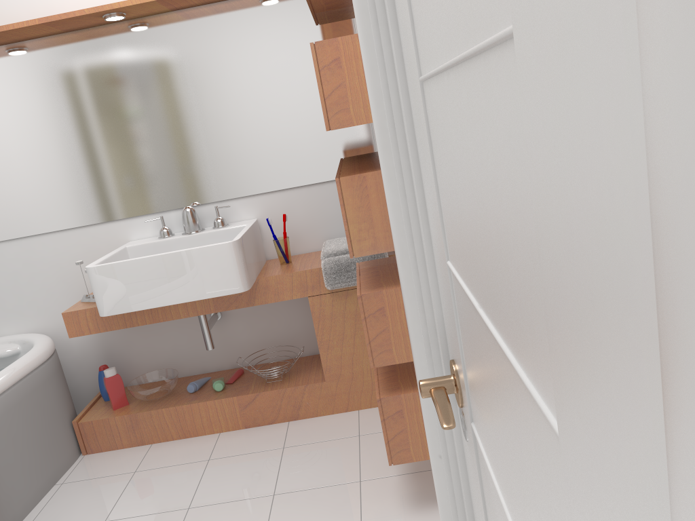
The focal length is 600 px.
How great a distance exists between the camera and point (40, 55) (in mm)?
2788

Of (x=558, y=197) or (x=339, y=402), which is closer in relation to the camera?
(x=558, y=197)

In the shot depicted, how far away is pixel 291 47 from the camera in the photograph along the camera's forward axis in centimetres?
277

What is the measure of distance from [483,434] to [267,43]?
2.47 m

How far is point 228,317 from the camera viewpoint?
309 cm

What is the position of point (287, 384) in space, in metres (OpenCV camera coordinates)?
(-0.28, 0.58, 2.83)

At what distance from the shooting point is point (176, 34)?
2.76 meters

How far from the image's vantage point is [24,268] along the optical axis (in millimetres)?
3038

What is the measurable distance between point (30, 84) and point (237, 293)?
1.40 metres

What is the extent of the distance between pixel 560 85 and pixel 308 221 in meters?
2.76

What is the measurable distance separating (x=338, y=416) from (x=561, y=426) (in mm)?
2564

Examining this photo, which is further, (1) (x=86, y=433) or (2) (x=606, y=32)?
(1) (x=86, y=433)

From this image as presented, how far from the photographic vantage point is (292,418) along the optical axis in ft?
9.27

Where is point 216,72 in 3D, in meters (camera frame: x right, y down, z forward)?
(-0.61, -0.87, 2.80)

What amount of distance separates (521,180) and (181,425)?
2.79 meters

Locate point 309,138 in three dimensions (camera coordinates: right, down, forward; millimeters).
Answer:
(-183, -584, 2868)

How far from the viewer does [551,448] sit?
36 cm

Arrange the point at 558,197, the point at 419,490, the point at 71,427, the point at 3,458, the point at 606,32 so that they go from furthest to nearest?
the point at 71,427 > the point at 3,458 > the point at 419,490 > the point at 558,197 > the point at 606,32

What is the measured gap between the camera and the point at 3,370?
2.52m

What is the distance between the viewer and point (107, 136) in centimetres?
287

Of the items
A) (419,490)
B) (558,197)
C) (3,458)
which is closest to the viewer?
(558,197)

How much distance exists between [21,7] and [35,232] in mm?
1038

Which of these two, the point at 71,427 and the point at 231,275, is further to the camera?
the point at 71,427
